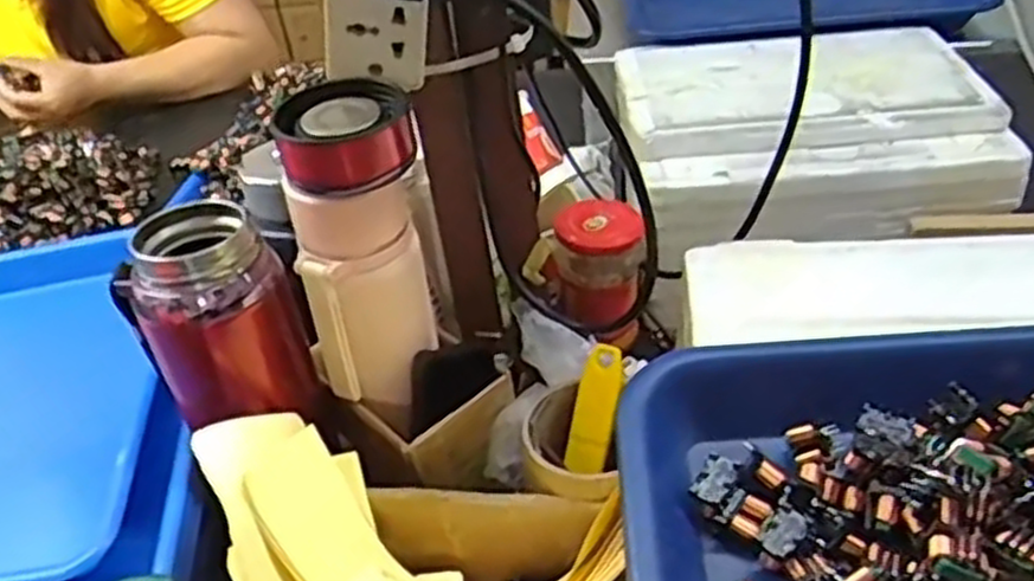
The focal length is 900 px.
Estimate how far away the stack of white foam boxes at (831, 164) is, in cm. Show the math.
Endpoints: (641, 166), (1011, 108)
Real size ~ 29.5 cm
Size in pixels = sqrt((1011 - 641)**2 + (166 - 108)**2) = 375 px
Distance = focal length * real size / size in pixels = 900 * 29.5 / 375 = 70.8 cm
